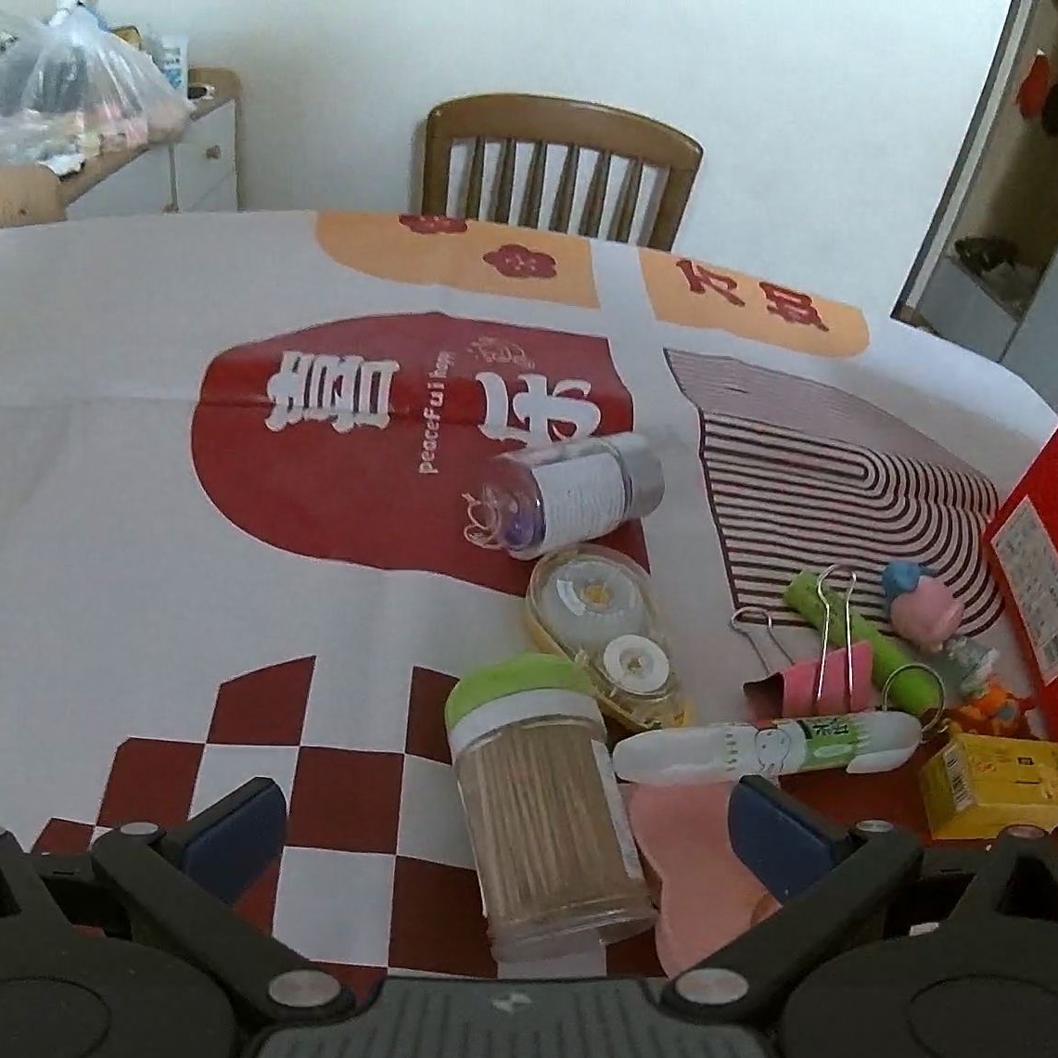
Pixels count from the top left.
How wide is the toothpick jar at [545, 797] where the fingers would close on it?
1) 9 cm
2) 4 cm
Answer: 2
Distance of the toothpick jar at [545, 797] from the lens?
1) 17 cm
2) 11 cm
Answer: 1
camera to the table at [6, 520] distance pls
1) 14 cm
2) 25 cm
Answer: 2
